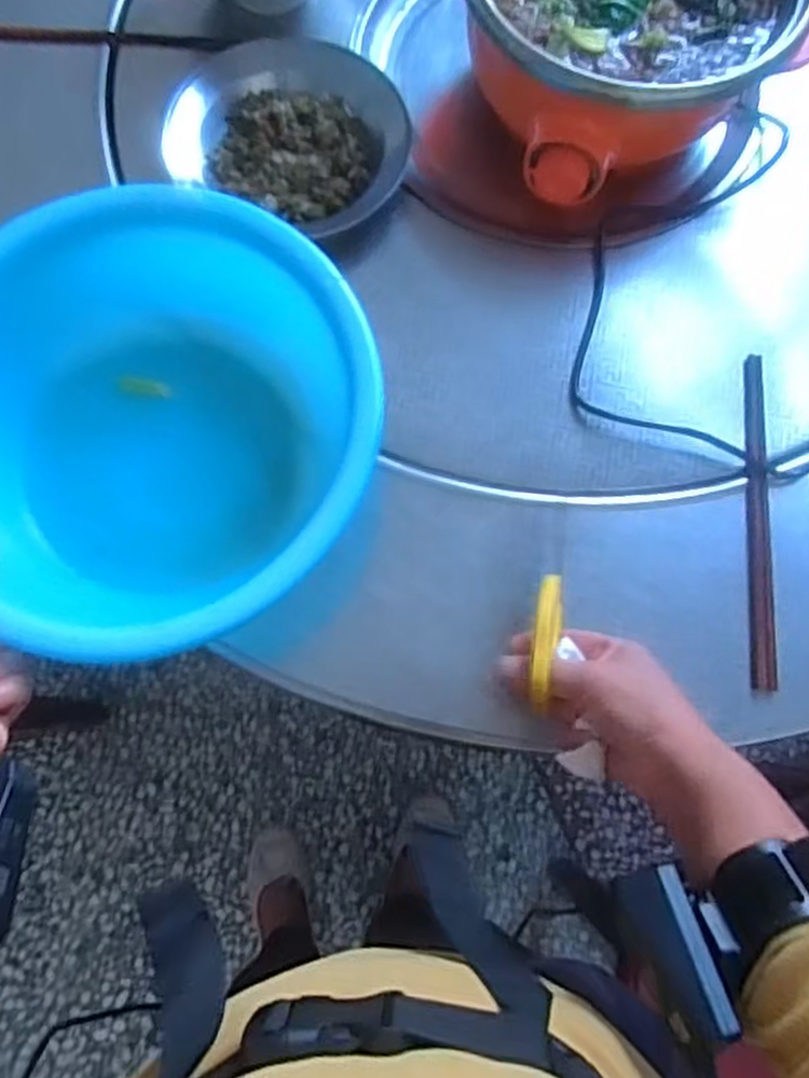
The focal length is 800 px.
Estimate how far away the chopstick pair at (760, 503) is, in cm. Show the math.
Endpoints: (752, 353), (765, 695)
True size ≈ 24.6 cm
Apparent size = √((765 − 752)² + (695 − 353)²) = 342 px
Distance from the camera = focal length × true size ÷ apparent size = 800 × 24.6 ÷ 342 = 57.5 cm
